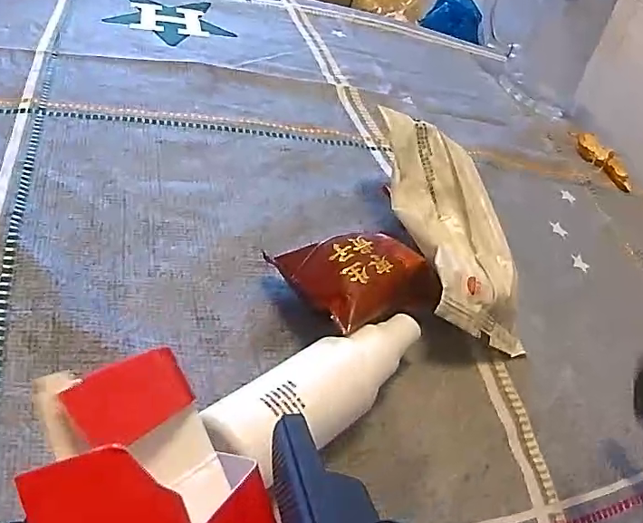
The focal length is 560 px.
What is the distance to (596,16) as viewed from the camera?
1.539ft

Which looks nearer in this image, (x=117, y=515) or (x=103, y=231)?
(x=117, y=515)

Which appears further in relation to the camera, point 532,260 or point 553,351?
point 532,260

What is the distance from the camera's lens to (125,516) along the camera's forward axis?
0.216ft

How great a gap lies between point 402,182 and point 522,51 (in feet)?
1.18

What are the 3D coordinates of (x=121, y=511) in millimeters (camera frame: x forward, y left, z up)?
(66, 26, -34)

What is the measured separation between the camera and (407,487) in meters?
0.18

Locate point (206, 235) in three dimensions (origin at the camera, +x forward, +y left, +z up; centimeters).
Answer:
(23.6, 5.0, 1.1)

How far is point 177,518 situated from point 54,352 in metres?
0.12

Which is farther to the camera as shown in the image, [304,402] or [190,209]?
[190,209]

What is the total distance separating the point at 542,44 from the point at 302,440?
1.708 feet

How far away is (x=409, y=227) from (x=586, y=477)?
0.451 ft

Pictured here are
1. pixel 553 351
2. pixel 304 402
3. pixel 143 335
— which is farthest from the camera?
pixel 553 351

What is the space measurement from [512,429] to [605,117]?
659mm

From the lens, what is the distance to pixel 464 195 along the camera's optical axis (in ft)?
0.84

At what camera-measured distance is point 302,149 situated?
0.31 m

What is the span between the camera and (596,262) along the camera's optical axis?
34.5cm

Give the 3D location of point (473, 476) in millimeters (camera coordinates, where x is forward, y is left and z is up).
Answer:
(195, -60, -79)

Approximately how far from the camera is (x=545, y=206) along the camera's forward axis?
1.222 ft

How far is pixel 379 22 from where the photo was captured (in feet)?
1.80

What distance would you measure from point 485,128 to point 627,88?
41.3 cm

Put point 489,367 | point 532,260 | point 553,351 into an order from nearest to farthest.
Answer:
point 489,367, point 553,351, point 532,260

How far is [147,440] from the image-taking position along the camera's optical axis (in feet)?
0.26
